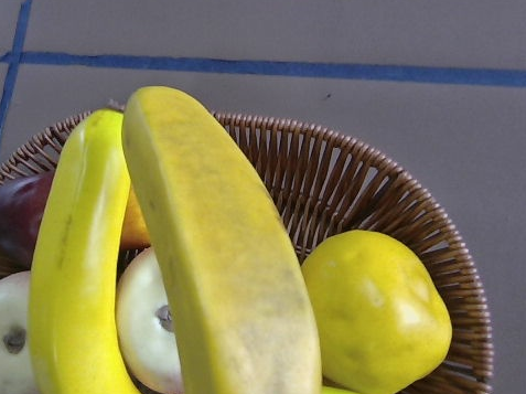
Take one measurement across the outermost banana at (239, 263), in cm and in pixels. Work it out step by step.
Real size ≈ 3.6 cm
Edge pixels: (165, 280), (294, 251)
Apparent size = sqrt((294 - 165)^2 + (280 - 251)^2) = 132 px
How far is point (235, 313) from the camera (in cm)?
12.1
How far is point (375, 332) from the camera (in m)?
0.221
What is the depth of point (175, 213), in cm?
13.7
